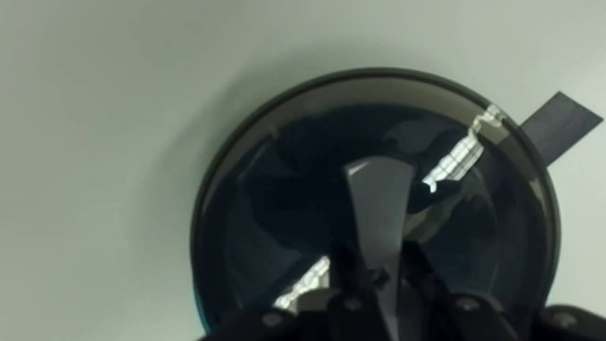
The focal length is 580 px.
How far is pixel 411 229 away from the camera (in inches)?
7.30

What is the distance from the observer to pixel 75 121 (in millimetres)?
199

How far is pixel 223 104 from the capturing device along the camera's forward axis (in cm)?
19.8

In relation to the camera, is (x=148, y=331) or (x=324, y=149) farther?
(x=148, y=331)

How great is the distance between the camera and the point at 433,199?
0.185m

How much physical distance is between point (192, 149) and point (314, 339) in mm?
100

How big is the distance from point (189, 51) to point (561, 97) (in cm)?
12.5

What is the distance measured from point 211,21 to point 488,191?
105 millimetres

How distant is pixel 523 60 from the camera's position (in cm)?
19.6

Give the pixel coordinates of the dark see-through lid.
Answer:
[296, 173]

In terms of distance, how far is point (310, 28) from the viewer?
0.193m

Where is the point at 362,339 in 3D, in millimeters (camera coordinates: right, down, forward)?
(11, 32, 107)

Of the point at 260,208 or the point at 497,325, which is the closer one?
the point at 497,325

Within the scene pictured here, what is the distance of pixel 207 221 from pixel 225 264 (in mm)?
16

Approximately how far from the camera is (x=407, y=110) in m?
0.185

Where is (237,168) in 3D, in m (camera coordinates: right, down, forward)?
(-0.022, -0.001, 0.191)

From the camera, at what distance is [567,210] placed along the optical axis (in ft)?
0.681

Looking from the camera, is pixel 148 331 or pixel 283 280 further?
pixel 148 331
